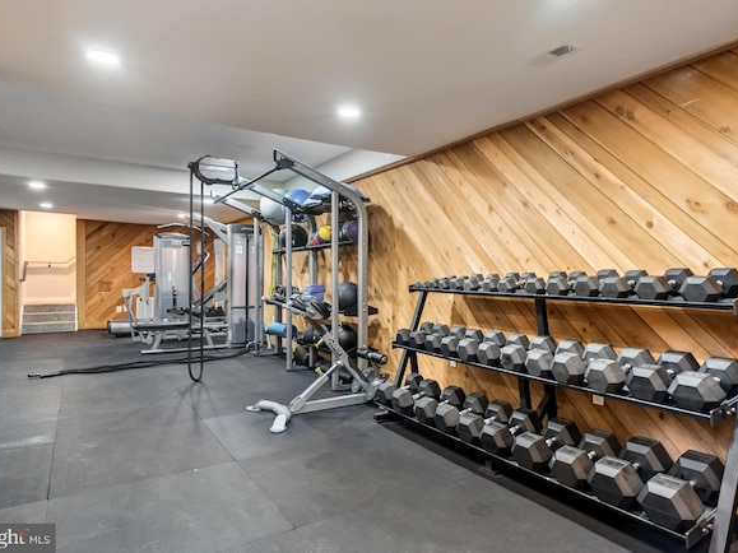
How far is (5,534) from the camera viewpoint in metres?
2.00

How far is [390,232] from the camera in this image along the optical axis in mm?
4467

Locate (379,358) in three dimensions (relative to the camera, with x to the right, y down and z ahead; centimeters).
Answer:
(8, 67, 372)

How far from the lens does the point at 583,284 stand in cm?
236

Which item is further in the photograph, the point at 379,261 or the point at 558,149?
the point at 379,261

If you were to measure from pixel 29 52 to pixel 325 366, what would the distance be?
3.92 m

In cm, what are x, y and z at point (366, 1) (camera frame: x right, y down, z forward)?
(-1, -109, 180)

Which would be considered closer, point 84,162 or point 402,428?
point 402,428

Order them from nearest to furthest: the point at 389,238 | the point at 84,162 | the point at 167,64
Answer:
the point at 167,64 < the point at 389,238 < the point at 84,162

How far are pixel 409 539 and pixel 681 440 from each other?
1434 mm

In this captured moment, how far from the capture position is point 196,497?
2.33 m

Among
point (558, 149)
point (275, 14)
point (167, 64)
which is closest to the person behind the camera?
point (275, 14)

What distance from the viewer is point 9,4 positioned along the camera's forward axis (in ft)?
6.07

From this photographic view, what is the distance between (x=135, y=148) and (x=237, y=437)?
11.6ft

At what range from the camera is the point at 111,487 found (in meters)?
2.44

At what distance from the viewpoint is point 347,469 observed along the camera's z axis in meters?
2.67

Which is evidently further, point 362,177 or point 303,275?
point 303,275

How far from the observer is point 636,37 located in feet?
6.60

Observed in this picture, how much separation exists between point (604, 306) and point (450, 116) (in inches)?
61.3

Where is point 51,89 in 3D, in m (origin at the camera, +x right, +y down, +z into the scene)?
(-1.87, -1.10, 2.71)

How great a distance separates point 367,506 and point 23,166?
547 centimetres

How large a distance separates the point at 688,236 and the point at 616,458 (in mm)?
1136

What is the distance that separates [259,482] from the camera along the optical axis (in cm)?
251
